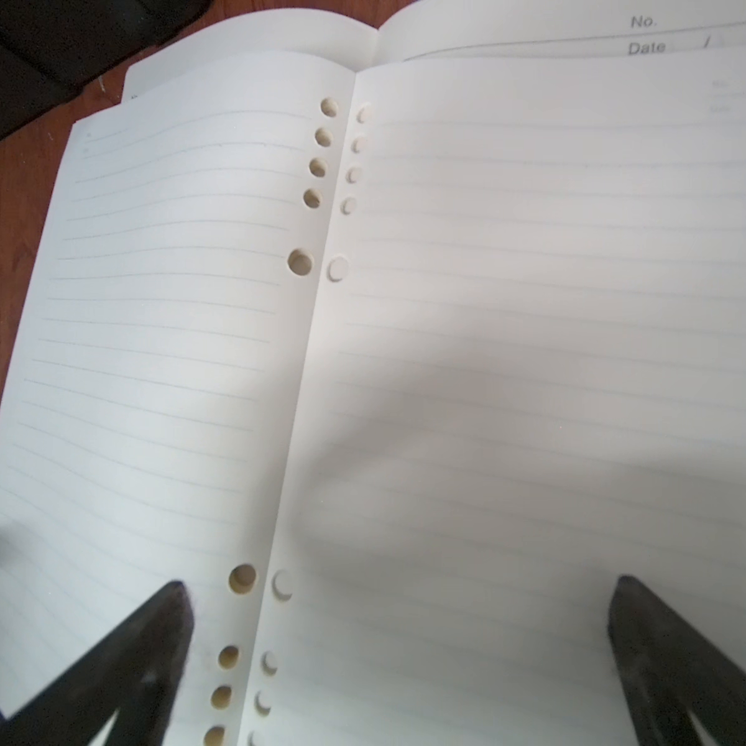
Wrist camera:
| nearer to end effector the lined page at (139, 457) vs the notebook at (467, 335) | The notebook |
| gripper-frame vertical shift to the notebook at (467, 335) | 4.3 cm up |
